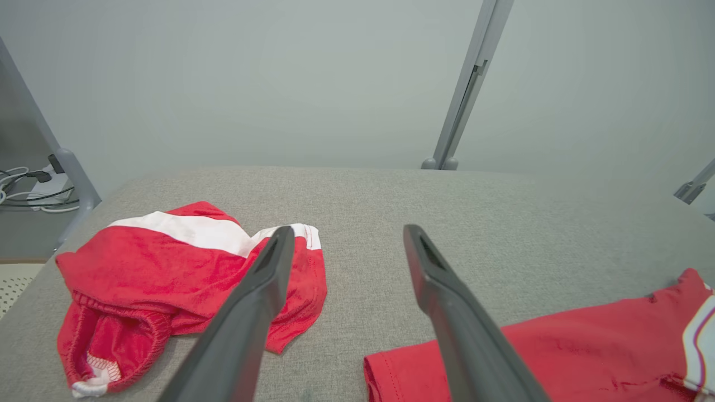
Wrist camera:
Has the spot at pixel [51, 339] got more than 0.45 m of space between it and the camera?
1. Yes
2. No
2.
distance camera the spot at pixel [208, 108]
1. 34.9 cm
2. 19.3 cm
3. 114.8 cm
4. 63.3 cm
4.
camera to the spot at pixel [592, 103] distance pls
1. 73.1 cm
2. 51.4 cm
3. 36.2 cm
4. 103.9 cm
1.
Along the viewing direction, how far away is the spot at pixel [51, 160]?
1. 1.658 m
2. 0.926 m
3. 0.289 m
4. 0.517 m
2.
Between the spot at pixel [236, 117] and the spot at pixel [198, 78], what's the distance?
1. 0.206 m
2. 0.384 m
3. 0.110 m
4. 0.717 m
3.
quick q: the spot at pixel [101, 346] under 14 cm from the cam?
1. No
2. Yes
1.
